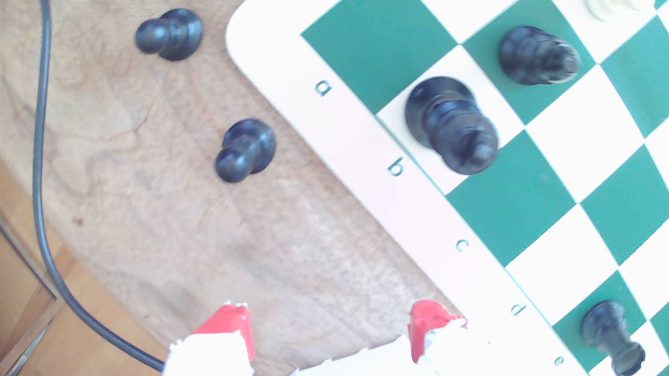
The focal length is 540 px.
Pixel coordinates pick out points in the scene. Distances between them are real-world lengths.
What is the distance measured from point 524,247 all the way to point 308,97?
0.091 meters

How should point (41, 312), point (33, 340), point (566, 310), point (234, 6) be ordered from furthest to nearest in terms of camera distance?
point (41, 312)
point (33, 340)
point (566, 310)
point (234, 6)

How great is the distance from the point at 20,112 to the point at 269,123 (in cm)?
10.7

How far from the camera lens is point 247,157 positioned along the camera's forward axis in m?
0.152

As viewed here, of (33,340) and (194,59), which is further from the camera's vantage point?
(33,340)

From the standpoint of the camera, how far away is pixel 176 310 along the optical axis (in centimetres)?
19.5

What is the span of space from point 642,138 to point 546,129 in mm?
41

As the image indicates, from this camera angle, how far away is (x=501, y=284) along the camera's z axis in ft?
0.605

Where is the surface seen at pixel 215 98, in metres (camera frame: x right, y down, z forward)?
(-0.040, -0.030, 0.172)

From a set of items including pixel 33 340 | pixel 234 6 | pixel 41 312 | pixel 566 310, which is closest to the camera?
pixel 234 6

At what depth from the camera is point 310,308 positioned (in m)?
0.191

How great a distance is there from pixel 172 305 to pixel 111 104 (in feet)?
0.263

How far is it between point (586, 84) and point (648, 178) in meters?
0.046

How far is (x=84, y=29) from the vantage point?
0.166m

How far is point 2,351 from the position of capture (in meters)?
0.971

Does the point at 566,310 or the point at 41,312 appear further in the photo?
the point at 41,312

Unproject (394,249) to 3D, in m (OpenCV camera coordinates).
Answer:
(0.021, 0.021, 0.184)

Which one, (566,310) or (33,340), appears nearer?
(566,310)

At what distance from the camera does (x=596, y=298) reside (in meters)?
0.185

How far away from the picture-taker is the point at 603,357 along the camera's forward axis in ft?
0.635

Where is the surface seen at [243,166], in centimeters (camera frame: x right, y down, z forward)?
(-2.6, -0.6, 15.1)

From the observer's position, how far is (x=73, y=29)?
16.6 cm

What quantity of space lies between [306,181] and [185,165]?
43 millimetres
